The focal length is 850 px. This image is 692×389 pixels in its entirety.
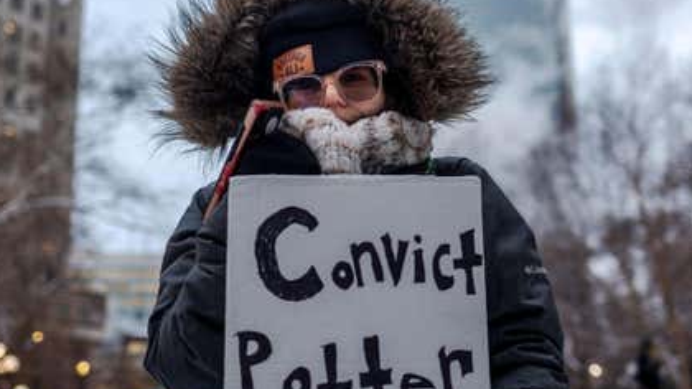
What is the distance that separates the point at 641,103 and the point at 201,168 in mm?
19479

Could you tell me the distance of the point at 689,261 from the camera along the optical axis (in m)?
18.7

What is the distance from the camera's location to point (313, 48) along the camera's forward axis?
5.98ft

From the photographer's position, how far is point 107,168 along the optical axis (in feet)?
48.7

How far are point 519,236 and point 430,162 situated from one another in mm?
252

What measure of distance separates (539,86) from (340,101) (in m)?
74.2

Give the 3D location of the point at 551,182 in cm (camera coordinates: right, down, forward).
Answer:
(590, -36, 2433)

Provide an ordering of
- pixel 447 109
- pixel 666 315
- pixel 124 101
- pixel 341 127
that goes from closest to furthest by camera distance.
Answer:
pixel 341 127, pixel 447 109, pixel 124 101, pixel 666 315

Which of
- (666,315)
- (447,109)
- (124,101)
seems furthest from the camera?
(666,315)

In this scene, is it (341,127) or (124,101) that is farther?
(124,101)

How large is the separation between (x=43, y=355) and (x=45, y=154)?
41.5ft

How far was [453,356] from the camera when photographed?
1.31m

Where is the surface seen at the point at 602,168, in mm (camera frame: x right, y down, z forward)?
(6621, -661, 21846)

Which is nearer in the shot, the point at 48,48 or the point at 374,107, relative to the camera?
the point at 374,107

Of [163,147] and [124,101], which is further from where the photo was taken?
[124,101]

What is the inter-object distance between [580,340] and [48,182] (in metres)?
15.6

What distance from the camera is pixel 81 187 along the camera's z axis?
15.3 m

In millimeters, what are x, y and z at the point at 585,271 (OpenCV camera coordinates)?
(6623, 2114, 23403)

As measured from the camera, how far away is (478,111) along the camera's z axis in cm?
207

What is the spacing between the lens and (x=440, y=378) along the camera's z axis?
1.30m

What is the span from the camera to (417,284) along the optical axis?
4.34ft

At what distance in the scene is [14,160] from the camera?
1792 centimetres

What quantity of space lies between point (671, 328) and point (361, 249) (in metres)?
19.9
